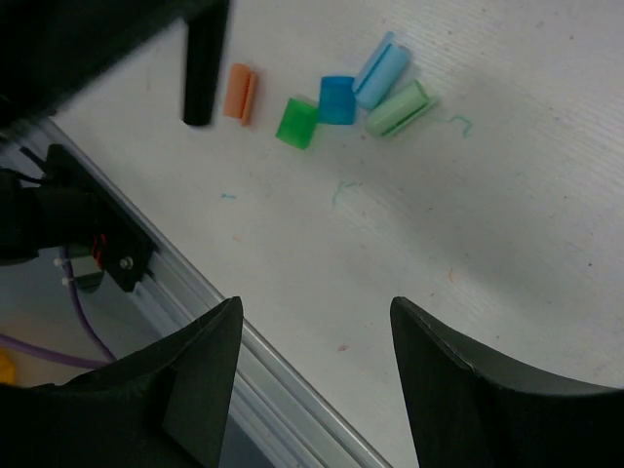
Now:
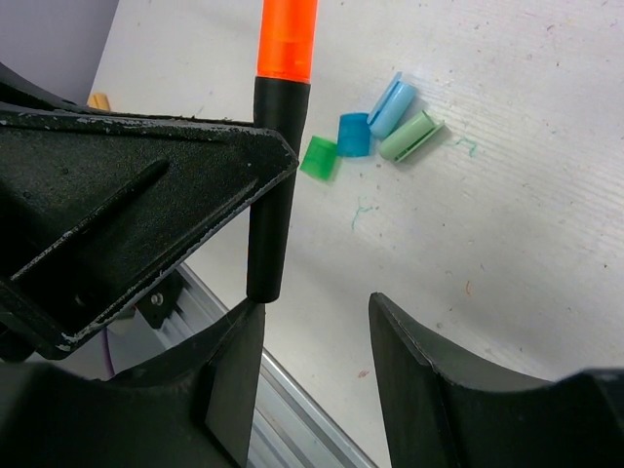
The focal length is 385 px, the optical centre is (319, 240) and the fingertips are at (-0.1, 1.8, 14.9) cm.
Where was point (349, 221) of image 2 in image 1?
[330, 196]
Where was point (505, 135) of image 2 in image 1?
[504, 116]
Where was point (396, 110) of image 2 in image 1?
[386, 78]
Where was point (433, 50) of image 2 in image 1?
[431, 3]
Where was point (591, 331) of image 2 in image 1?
[567, 324]
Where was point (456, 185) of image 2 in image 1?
[447, 167]
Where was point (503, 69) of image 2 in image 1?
[509, 37]
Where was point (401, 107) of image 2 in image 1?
[391, 74]
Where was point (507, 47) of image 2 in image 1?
[516, 9]
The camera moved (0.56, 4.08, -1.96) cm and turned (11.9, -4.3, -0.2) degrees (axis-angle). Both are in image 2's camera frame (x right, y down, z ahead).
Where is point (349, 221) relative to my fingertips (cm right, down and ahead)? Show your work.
In image 1: (330, 196)
Lens distortion: small
With the camera's turn undone = (330, 196) rotated by (-11.9, 4.3, 0.2) degrees = (359, 276)
Disparity in y = 276 - 221 = 55 px
Pixels from centre = 276 - 240 = 36 px
Depth = (focal length × move down - pixels from centre × move ahead) / disparity = (385 × 4.08 - 36 × (-1.96)) / 55 = (1570.8 - (-70.56)) / 55 = 1641.36 / 55 = 29.8 cm
Right of the camera = (x - centre x) × depth / focal length = (349 - 319) × 29.8 / 385 = 2.3 cm
Down from the camera = (y - centre y) × depth / focal length = (221 - 240) × 29.8 / 385 = -1.5 cm
From the fingertips = (right, down, depth) - fingertips = (2.3, -1.5, 29.8) - (-0.1, 1.8, 14.9) = (2.4, -3.3, 14.9) cm
Between the fingers? no
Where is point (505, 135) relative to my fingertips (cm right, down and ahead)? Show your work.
In image 1: (504, 116)
Lens distortion: small
With the camera's turn undone = (504, 116) rotated by (-11.9, 4.3, 0.2) degrees = (532, 197)
Disparity in y = 197 - 135 = 62 px
Pixels from centre = 197 - 240 = -43 px
Depth = (focal length × move down - pixels from centre × move ahead) / disparity = (385 × 4.08 - (-43) × (-1.96)) / 62 = (1570.8 - 84.28) / 62 = 1486.52 / 62 = 24.0 cm
Right of the camera = (x - centre x) × depth / focal length = (505 - 319) × 24.0 / 385 = 11.6 cm
Down from the camera = (y - centre y) × depth / focal length = (135 - 240) × 24.0 / 385 = -6.5 cm
From the fingertips = (right, down, depth) - fingertips = (11.6, -6.5, 24.0) - (-0.1, 1.8, 14.9) = (11.7, -8.3, 9.1) cm
Between the fingers? no
